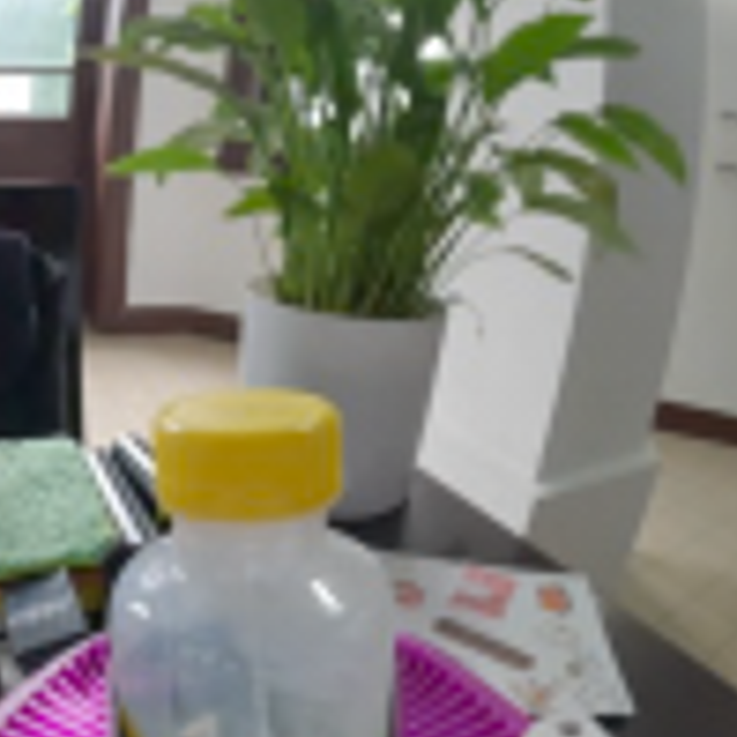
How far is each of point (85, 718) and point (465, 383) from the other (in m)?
1.288

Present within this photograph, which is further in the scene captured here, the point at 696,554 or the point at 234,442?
the point at 696,554

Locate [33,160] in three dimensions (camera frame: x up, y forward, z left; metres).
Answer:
(1.090, 2.901, 1.677)

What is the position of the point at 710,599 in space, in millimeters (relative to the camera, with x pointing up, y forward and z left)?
(-652, 1617, -1033)

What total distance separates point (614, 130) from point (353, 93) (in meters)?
0.254

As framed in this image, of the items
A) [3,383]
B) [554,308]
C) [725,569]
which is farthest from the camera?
[725,569]

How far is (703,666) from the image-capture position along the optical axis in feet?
1.172

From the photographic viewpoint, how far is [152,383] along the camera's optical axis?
262.1 centimetres

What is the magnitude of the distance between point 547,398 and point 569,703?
906mm

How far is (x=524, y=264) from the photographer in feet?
3.958

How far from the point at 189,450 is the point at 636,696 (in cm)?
35.5

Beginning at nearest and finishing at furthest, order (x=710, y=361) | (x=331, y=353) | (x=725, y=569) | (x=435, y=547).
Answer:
(x=331, y=353), (x=435, y=547), (x=725, y=569), (x=710, y=361)

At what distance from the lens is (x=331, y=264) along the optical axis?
470mm

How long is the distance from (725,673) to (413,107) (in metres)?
1.544

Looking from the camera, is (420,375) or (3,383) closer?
(420,375)

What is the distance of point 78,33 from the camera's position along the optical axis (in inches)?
109.94

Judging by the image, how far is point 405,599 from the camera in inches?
15.75

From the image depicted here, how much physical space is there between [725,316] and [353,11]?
290.9 centimetres

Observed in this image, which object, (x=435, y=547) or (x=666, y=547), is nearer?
(x=435, y=547)

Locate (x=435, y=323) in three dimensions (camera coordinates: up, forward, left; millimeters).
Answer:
(31, 460, -48)

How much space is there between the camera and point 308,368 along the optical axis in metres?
0.437

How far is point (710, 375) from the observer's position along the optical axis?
2.862 metres

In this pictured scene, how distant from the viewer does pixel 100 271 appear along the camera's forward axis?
119.43 inches
